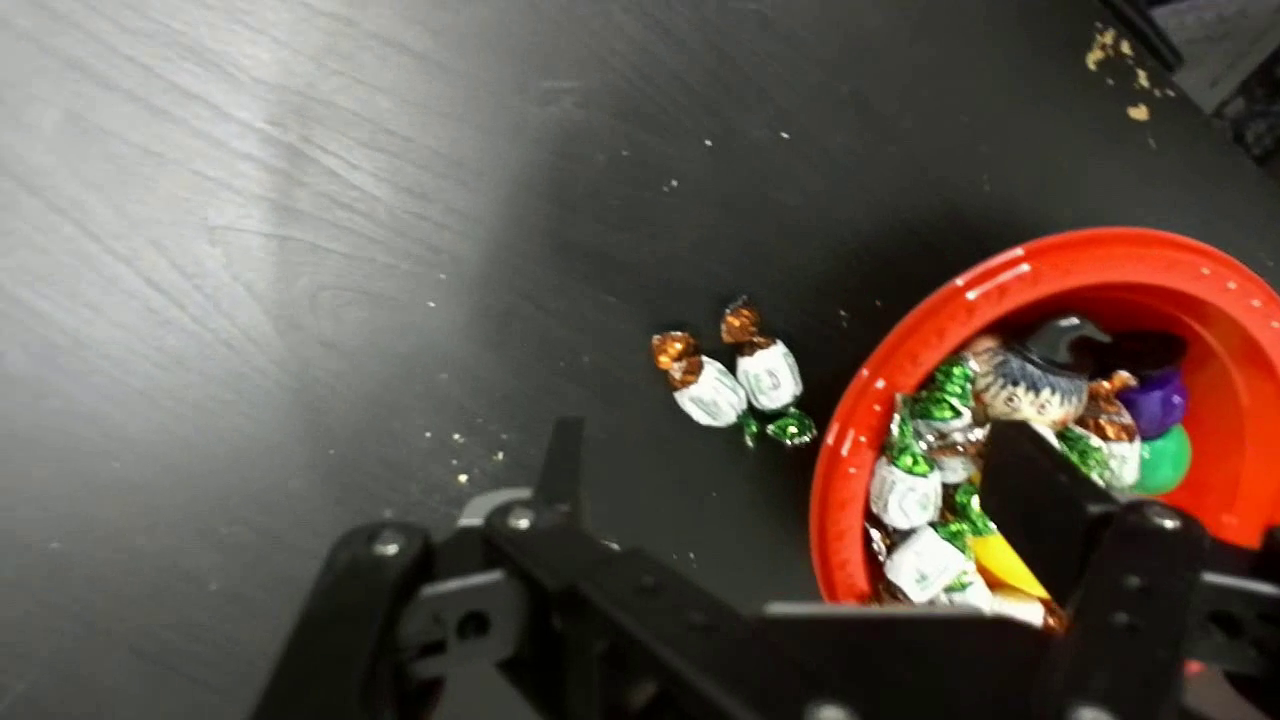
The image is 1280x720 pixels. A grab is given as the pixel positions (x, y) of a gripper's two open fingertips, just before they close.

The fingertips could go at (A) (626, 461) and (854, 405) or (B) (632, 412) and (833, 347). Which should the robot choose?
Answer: B

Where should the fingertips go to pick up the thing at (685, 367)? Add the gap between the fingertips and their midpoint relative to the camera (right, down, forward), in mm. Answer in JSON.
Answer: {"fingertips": [[655, 424], [820, 353]], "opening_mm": 66, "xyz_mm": [34, 10, 271]}

